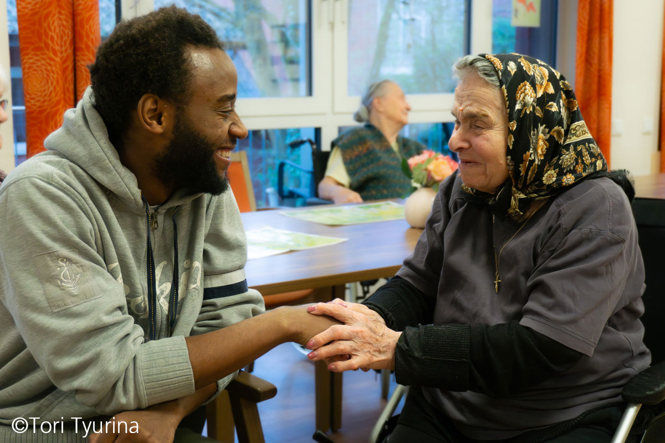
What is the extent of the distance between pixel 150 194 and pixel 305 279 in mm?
606

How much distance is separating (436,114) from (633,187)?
3.23 metres

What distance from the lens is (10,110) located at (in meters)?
3.05

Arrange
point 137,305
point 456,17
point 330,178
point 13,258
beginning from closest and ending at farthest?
1. point 13,258
2. point 137,305
3. point 330,178
4. point 456,17

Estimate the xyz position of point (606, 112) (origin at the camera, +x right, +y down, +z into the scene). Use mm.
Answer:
(1946, -773, 4637)

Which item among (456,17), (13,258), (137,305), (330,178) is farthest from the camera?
(456,17)

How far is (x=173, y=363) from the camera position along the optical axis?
1166mm

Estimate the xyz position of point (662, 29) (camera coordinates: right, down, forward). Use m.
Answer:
(2.50, -1.46, 4.95)

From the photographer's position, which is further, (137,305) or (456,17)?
(456,17)

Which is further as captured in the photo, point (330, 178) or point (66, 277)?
point (330, 178)

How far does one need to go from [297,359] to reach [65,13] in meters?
1.97

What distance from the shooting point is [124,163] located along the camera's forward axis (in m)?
1.27

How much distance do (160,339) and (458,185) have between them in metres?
0.80

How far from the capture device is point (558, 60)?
5.01 metres

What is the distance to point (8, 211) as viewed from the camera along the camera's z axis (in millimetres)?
1086

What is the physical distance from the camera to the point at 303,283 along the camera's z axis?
5.88ft

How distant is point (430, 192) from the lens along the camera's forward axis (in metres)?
2.41

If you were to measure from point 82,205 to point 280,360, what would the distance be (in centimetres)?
231

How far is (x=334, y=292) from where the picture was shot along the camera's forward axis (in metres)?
2.38

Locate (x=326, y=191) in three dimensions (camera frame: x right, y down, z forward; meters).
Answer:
(-0.04, -0.17, 3.60)

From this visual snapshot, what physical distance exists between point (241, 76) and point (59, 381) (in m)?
3.05

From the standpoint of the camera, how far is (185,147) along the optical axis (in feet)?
4.12

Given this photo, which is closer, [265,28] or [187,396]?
[187,396]
